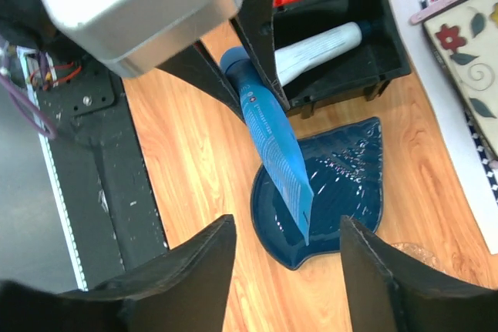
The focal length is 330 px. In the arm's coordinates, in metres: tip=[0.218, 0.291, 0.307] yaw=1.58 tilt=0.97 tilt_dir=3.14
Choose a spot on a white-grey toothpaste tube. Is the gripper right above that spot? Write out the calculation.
White-grey toothpaste tube: pixel (302, 55)
Spot straight below the gripper: (285, 217)
Gap right in the image ≈ 0.023 m
Gap up in the image ≈ 0.198 m
Image right, in the arm's axes = (cos(yaw), sin(yaw)) = (cos(1.58), sin(1.58)) = (-0.009, 1.000)
Image up, in the arm's axes = (-sin(yaw), cos(yaw)) = (-1.000, -0.009)
Move = gap right × image right + gap up × image up = 0.023 × (-0.009, 1.000) + 0.198 × (-1.000, -0.009) = (-0.198, 0.021) m
Goal = tip + move = (0.218, 0.291) + (-0.198, 0.021) = (0.020, 0.312) m
Distance to move = √((-0.198)² + 0.021²) = 0.199 m
Lined up (within 0.02 m)? 0.199 ≥ 0.02, so no
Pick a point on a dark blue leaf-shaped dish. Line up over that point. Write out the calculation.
Dark blue leaf-shaped dish: pixel (343, 152)
Spot straight below the gripper: (285, 217)
Gap right in the image ≈ 0.074 m
Gap up in the image ≈ 0.082 m
Image right, in the arm's axes = (cos(yaw), sin(yaw)) = (cos(1.58), sin(1.58)) = (-0.009, 1.000)
Image up, in the arm's axes = (-sin(yaw), cos(yaw)) = (-1.000, -0.009)
Move = gap right × image right + gap up × image up = 0.074 × (-0.009, 1.000) + 0.082 × (-1.000, -0.009) = (-0.083, 0.073) m
Goal = tip + move = (0.218, 0.291) + (-0.083, 0.073) = (0.135, 0.364) m
Distance to move = √((-0.083)² + 0.073²) = 0.111 m
Already lined up (within 0.02 m)? 0.111 ≥ 0.02, so no
